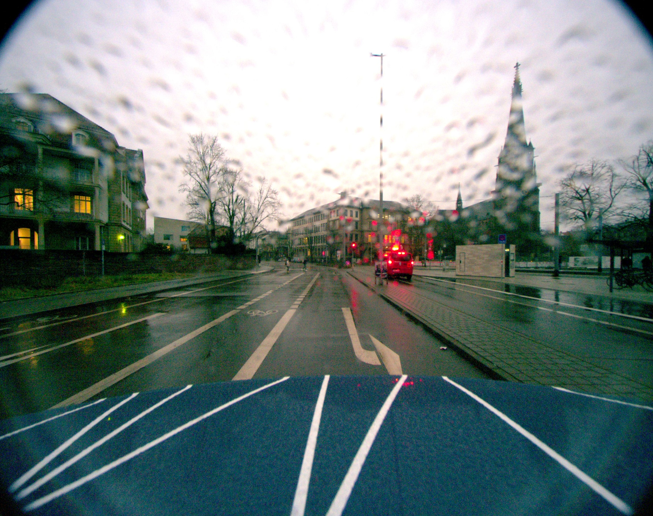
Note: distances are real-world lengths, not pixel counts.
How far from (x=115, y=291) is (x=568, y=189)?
73292 mm

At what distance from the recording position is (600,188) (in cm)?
4491

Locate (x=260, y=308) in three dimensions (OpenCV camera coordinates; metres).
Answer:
(-2.38, 1.69, 8.17)

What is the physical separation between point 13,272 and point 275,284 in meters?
21.5

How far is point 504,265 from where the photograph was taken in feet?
60.1

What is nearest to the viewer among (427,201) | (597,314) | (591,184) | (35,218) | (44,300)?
(597,314)

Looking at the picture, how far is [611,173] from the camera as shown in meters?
41.3

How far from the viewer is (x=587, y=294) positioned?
34.6 ft

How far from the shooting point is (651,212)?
37.4m

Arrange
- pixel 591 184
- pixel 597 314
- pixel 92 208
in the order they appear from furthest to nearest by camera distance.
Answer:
1. pixel 591 184
2. pixel 92 208
3. pixel 597 314

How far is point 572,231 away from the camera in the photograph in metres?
43.0

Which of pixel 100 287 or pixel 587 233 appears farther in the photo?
pixel 587 233

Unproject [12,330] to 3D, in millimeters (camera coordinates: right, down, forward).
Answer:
(-8396, 1857, 6107)

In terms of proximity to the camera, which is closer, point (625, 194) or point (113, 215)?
point (113, 215)

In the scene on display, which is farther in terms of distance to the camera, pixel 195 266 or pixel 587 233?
pixel 587 233

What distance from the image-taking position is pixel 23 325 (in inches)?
262

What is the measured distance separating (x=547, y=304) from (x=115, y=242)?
43623mm

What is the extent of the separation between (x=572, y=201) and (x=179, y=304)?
6092 cm

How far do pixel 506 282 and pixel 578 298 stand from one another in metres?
6.17

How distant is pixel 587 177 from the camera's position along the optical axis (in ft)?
136

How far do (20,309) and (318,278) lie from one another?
50.5 ft

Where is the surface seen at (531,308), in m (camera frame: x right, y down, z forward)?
(6.89, 1.61, 7.77)

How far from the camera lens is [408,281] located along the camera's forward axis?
16515 mm
